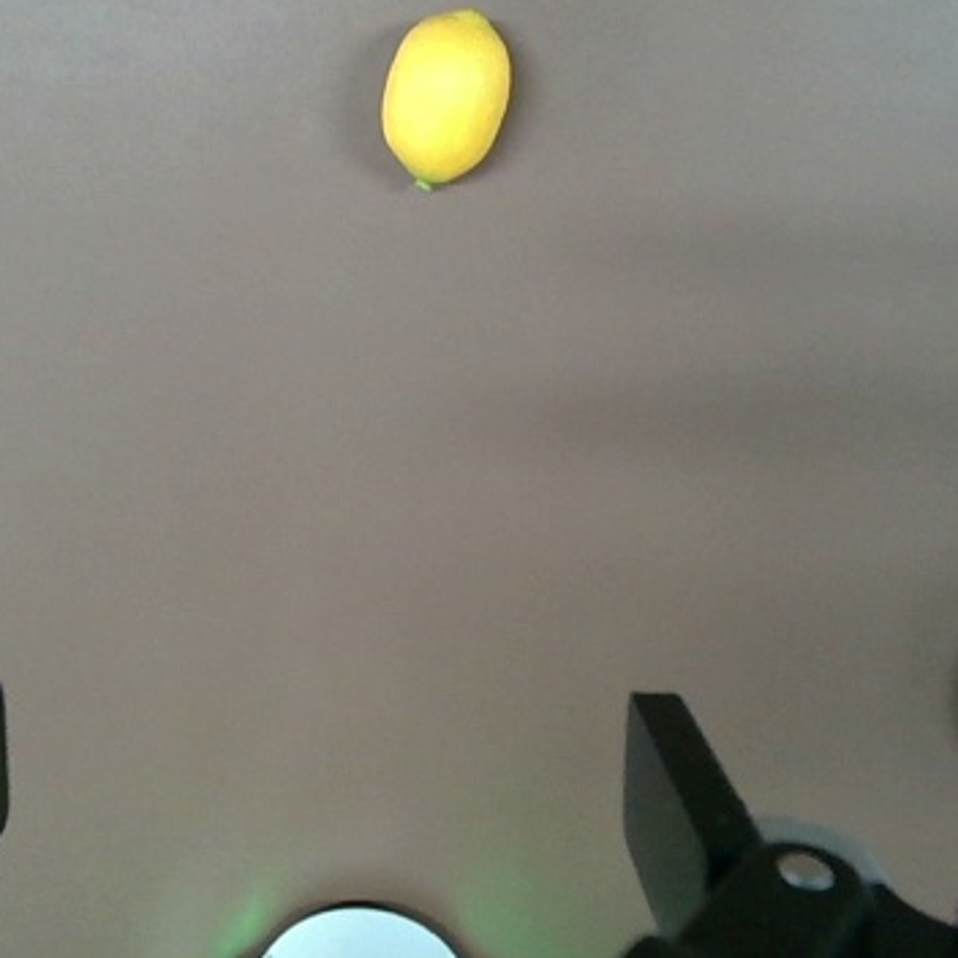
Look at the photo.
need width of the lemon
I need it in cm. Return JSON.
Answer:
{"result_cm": 6.1}
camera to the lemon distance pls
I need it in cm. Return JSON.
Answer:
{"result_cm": 51.9}
